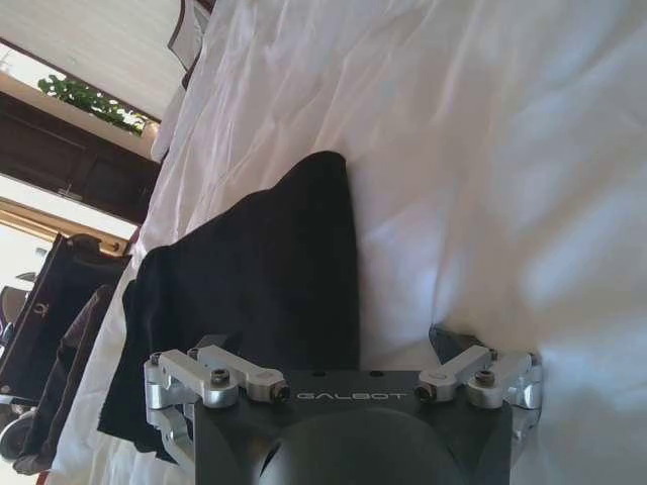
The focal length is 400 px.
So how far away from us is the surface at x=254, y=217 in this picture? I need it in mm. 288 mm
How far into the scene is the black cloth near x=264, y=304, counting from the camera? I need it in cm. 25 cm
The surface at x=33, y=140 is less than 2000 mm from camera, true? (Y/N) N
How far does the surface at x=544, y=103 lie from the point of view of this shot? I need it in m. 0.17 m
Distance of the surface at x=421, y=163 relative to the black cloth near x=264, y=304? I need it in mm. 128 mm
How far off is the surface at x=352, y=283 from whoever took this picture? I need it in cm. 23 cm
